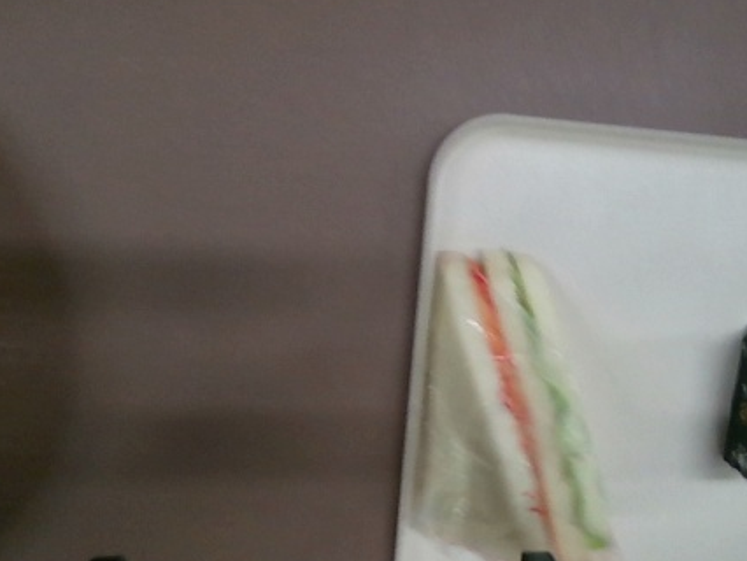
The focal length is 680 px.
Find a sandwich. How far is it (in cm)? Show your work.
Position in the image: (511, 470)
Edge pixels: (515, 253), (515, 560)
Span in pixels = 560 - 253 = 307 px
Physical span ≈ 14.3 cm
Depth = focal length * physical span / span in pixels = 680 * 14.3 / 307 = 31.7 cm
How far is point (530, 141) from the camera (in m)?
0.333
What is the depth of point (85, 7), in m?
0.313
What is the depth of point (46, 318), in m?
0.333
